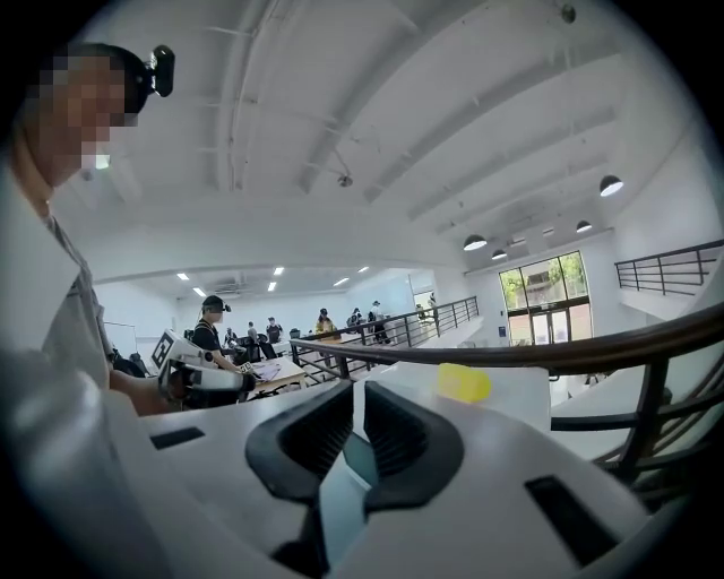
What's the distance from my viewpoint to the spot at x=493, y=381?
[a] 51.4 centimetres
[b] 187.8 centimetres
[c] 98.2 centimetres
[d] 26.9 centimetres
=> [d] 26.9 centimetres
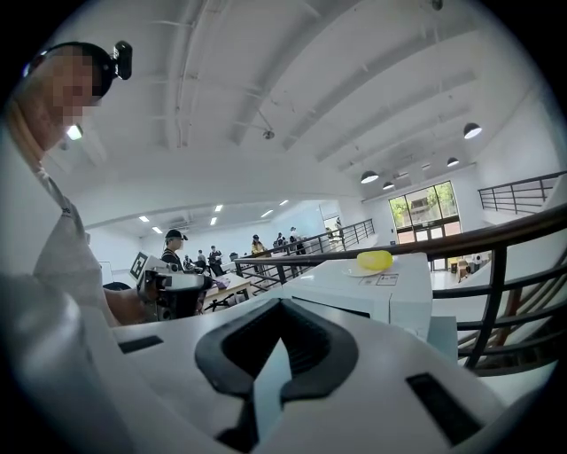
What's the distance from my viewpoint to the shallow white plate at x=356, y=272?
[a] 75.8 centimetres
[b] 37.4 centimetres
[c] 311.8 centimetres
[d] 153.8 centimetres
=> [b] 37.4 centimetres
